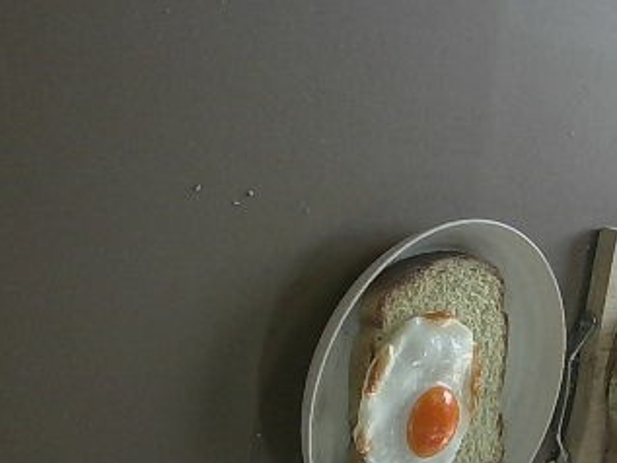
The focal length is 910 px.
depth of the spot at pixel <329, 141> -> Approx. 458 millimeters.
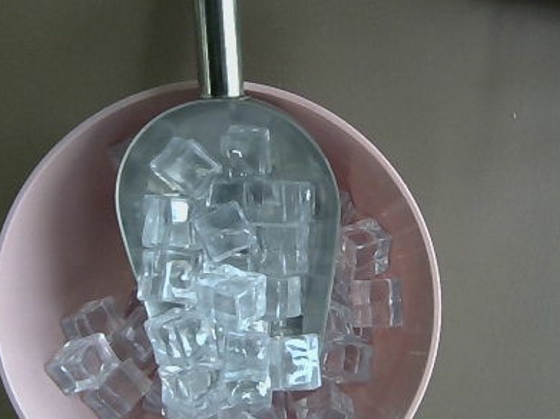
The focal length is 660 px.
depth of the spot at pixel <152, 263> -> Approx. 298 millimeters.
